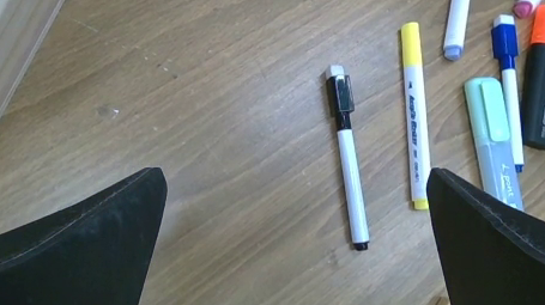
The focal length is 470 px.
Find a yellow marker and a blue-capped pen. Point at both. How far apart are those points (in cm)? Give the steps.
Yellow marker: pixel (411, 31), depth: about 31.1 cm
Blue-capped pen: pixel (504, 28), depth: about 32.7 cm
Offset across the image: about 6.9 cm
Depth offset = 32.7 - 31.1 = 1.6 cm
Straight-line distance = sqrt(offset across the image^2 + depth offset^2) = sqrt(6.9^2 + 1.6^2) = 7.1 cm
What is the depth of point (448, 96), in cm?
31.7
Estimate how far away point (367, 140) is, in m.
0.294
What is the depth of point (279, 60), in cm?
29.2
